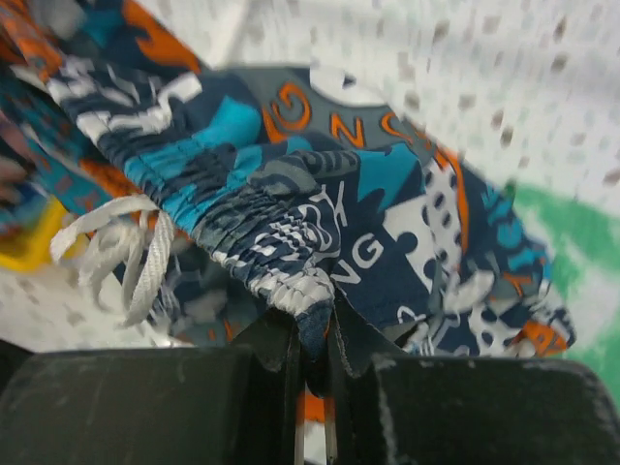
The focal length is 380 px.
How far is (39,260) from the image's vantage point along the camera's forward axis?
38.6cm

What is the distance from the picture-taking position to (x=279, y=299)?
0.350ft

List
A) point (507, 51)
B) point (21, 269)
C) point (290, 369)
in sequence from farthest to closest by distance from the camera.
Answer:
point (507, 51) > point (21, 269) > point (290, 369)

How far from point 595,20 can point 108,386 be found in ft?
1.95

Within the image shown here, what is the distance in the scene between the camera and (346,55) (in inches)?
18.25

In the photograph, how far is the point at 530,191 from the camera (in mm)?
359

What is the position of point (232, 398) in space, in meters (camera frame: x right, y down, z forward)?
(-0.008, 0.015, 0.035)

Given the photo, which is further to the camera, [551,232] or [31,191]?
[31,191]

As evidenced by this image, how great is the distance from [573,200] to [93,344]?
0.52 metres

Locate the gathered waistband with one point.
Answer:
(291, 281)

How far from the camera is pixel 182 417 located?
30 millimetres

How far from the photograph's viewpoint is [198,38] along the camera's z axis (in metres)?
0.49

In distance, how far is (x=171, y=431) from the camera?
29mm

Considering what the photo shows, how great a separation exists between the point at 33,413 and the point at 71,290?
1.591 ft

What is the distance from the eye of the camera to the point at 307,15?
48.1 cm

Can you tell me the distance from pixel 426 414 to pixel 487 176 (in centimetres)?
42.8

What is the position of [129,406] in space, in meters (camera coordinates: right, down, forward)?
(-0.015, 0.014, 0.031)

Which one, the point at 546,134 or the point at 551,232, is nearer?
the point at 551,232
